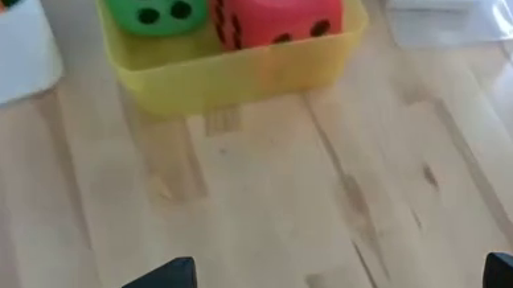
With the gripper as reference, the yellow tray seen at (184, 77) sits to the left.
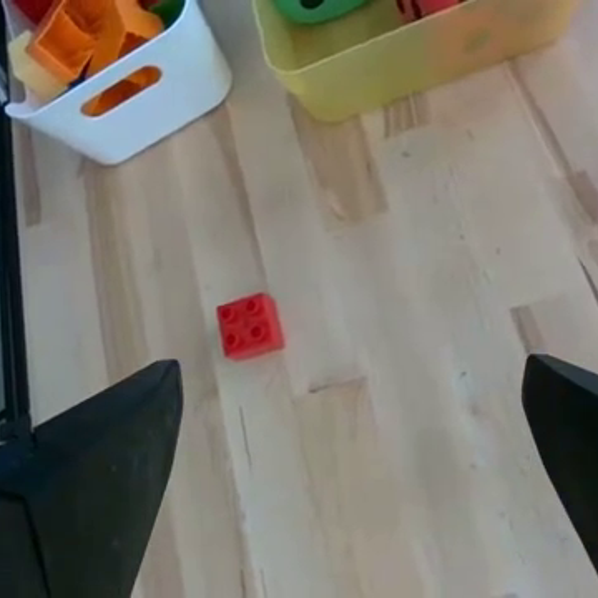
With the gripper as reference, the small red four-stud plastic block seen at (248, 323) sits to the left.
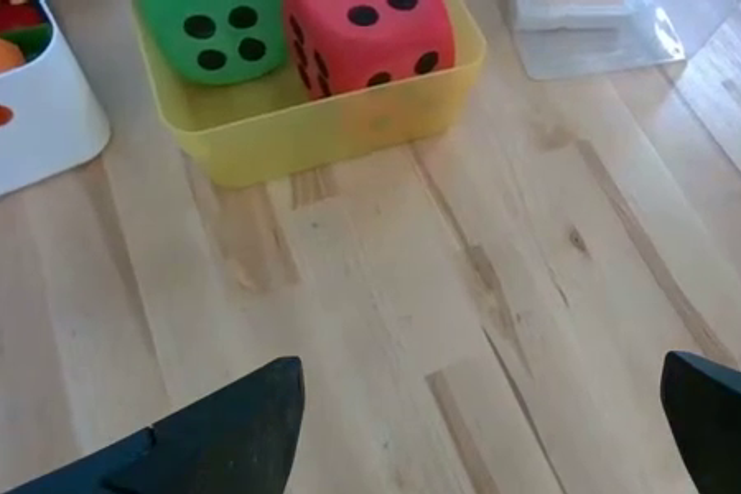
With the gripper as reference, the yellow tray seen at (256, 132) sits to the left.
